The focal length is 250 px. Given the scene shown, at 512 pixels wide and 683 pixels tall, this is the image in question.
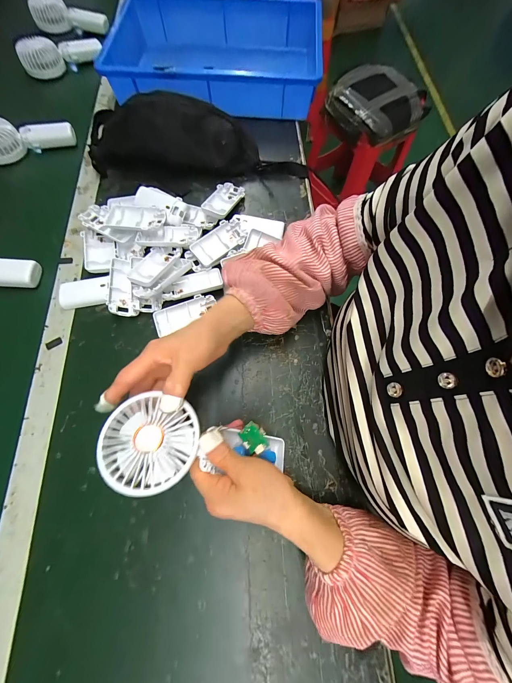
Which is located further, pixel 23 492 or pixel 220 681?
pixel 23 492

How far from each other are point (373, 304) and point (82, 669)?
47.7 cm

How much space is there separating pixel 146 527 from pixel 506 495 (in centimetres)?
33.9

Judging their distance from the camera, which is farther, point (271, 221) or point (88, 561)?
point (271, 221)

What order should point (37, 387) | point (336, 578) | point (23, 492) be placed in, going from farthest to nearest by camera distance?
point (37, 387) → point (23, 492) → point (336, 578)

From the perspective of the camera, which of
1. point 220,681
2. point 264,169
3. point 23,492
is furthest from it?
point 264,169

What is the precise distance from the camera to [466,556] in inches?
6.51

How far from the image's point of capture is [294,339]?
0.376 metres

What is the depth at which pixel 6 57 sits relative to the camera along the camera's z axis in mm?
585

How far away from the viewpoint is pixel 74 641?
0.265 metres

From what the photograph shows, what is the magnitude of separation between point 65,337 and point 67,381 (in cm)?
6.8

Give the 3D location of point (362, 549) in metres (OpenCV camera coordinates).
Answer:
(0.095, 0.185, 0.222)

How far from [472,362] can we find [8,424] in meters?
0.788

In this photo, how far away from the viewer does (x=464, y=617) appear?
0.200m

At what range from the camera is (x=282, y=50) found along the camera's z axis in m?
0.662

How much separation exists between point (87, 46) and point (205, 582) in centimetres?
120.5

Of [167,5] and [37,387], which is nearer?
[37,387]

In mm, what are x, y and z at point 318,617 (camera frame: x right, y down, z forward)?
(54, 239, 215)

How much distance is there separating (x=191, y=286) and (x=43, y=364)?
0.788 feet

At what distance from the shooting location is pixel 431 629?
20.6 centimetres

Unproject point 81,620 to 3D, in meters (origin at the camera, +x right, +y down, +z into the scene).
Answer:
(-0.190, 0.304, 0.270)

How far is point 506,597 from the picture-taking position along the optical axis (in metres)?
0.147

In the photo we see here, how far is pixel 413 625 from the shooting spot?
0.203 meters
